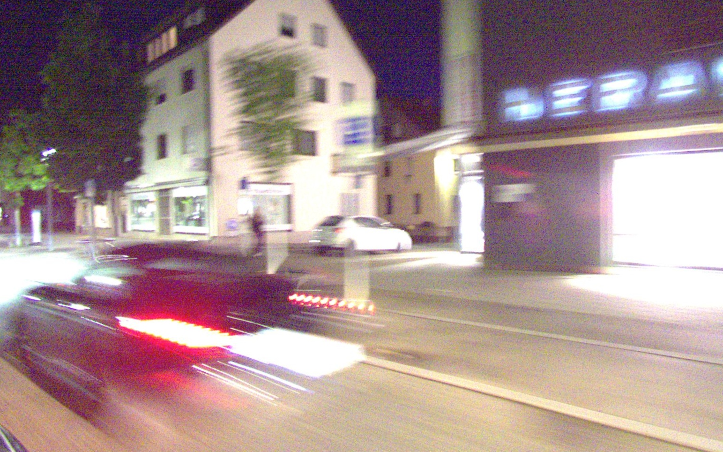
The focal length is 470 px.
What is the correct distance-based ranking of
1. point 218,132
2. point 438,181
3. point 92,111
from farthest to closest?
point 438,181
point 218,132
point 92,111

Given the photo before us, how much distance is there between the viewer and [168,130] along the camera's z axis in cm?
2487

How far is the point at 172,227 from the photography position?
2507 cm

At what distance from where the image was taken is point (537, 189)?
10.6 m

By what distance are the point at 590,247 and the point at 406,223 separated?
24.7 meters

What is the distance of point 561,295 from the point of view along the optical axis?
7798 millimetres

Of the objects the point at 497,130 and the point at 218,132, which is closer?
the point at 497,130

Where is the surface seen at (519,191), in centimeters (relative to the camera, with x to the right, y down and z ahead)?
(373, -79, 1084)

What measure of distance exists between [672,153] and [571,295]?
159 inches

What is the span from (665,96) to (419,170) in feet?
81.3

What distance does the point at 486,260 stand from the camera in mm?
13541

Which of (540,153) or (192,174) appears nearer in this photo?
(540,153)

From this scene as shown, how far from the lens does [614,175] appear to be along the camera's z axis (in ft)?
31.8

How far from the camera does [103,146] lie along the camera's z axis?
684 inches

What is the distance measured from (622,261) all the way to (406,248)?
8.92 meters

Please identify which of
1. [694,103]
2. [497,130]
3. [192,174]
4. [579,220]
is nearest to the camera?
[694,103]

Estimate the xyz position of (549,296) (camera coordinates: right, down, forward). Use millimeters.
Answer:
(3147, 1143, 7703)

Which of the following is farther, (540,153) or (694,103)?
(540,153)

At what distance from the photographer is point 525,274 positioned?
10.3 m

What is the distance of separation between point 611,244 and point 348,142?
6.42 m

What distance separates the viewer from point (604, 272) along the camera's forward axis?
992 centimetres

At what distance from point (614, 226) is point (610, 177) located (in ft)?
3.59

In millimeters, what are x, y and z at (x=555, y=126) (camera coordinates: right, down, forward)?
(4225, -2088, 9925)
